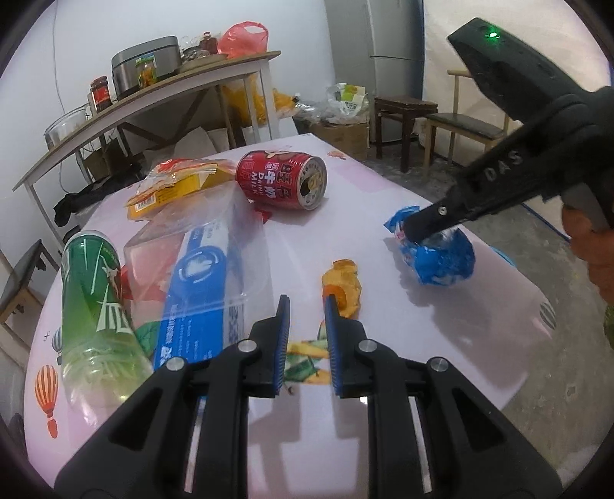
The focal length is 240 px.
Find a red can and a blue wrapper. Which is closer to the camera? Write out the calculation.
Red can: at (282, 179), depth: about 23.2 cm
Blue wrapper: at (444, 258), depth: about 13.9 cm
Comparison: 13.9 < 23.2
Closer to the camera: blue wrapper
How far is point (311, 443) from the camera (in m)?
0.096
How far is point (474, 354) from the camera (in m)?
0.118
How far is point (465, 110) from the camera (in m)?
1.135
